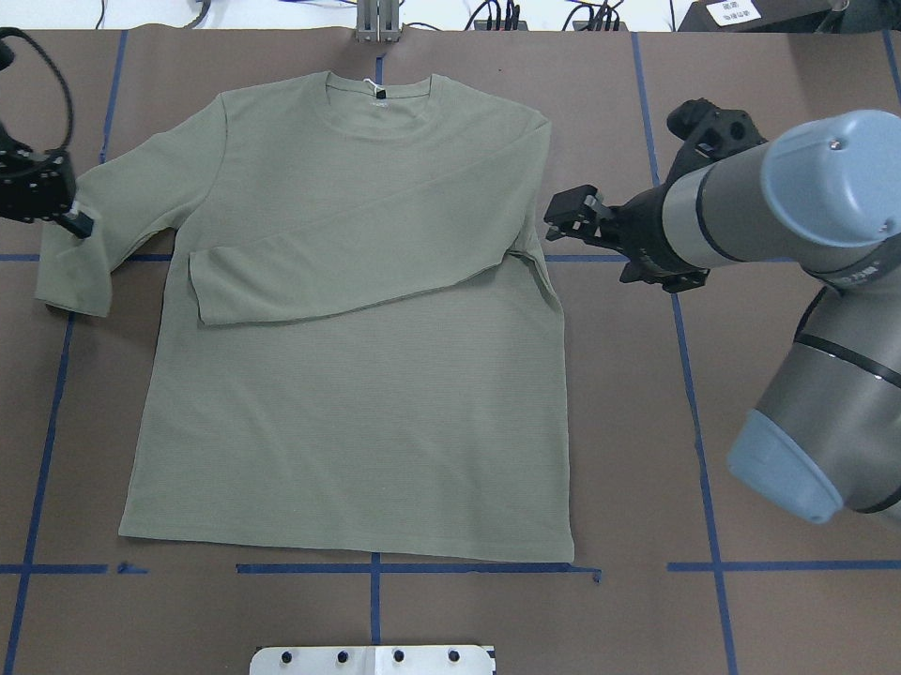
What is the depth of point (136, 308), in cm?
86.7
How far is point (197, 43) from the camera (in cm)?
102.8
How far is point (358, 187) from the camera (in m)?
0.94
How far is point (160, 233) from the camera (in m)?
0.90
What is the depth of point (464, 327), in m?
0.86
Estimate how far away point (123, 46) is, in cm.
102.2
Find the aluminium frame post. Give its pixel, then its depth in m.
(377, 21), 0.991 m
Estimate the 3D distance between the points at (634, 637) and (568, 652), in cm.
7.8
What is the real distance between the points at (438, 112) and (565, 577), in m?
0.67
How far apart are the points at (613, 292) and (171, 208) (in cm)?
61.5
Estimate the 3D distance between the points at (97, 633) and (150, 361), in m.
0.32
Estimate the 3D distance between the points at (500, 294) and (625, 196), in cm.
24.4
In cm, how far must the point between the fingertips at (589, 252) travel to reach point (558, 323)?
19.7
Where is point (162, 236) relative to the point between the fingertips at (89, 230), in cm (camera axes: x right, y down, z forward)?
0.5, -2.4, 20.5
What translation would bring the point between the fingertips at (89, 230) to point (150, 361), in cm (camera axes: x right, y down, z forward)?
1.0, 14.5, 14.8
